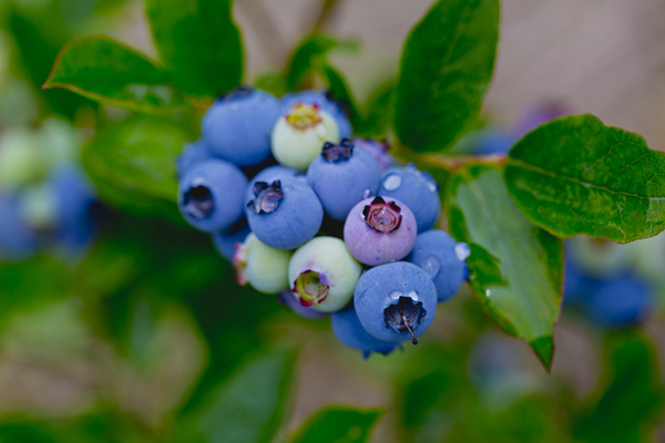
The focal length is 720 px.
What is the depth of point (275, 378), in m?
0.18
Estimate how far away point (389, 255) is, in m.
0.12
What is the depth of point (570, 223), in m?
0.13
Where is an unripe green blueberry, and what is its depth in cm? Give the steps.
Position in the image: (324, 274)
Opposite edges: (318, 237), (328, 311)
Size in the image = √((328 - 318)² + (311 - 237)²) = 75 px
Physical size ≈ 1.3 cm
Depth = focal length × physical size / size in the image = 720 × 1.3 / 75 = 12.5 cm
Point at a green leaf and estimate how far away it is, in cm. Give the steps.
Position in the image: (508, 258)
Opposite edges: (463, 167), (550, 364)
Size in the image = √((550 - 463)² + (364 - 167)²) = 215 px
Physical size ≈ 4.0 cm
Depth = focal length × physical size / size in the image = 720 × 4.0 / 215 = 13.4 cm
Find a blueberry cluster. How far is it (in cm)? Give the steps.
Position in the image: (319, 216)
Opposite edges: (204, 123), (435, 307)
Size in the image = √((435 - 204)² + (307 - 123)²) = 295 px
Physical size ≈ 5.1 cm
Depth = focal length × physical size / size in the image = 720 × 5.1 / 295 = 12.4 cm
